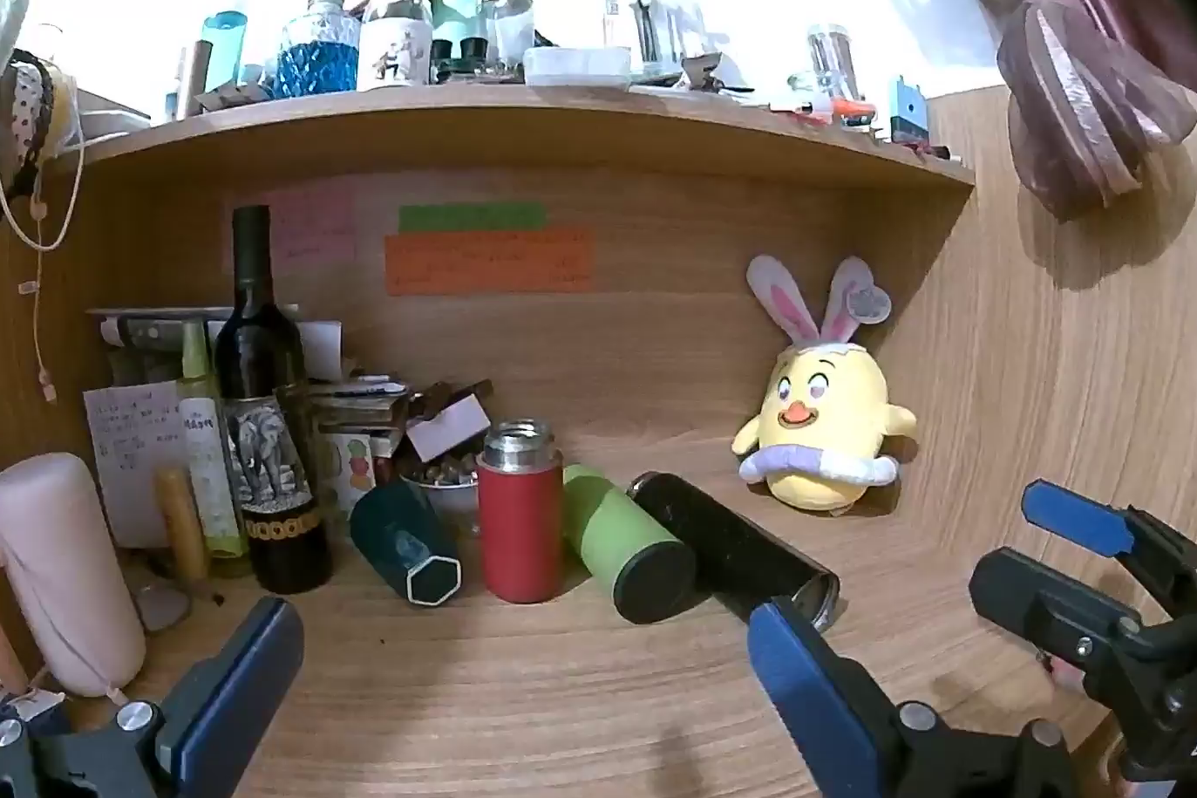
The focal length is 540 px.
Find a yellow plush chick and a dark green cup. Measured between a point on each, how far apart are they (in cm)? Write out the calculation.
Yellow plush chick: at (824, 419), depth ~ 47.1 cm
Dark green cup: at (397, 533), depth ~ 38.7 cm
Difference in the image plane ~ 40.0 cm
Depth difference = 47.1 - 38.7 = 8.4 cm
Straight-line distance = sqrt(difference in the image plane**2 + depth difference**2) = sqrt(40.0**2 + 8.4**2) = 40.9 cm
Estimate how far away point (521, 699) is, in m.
0.301
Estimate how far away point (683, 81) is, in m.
0.291
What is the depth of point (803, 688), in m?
0.080
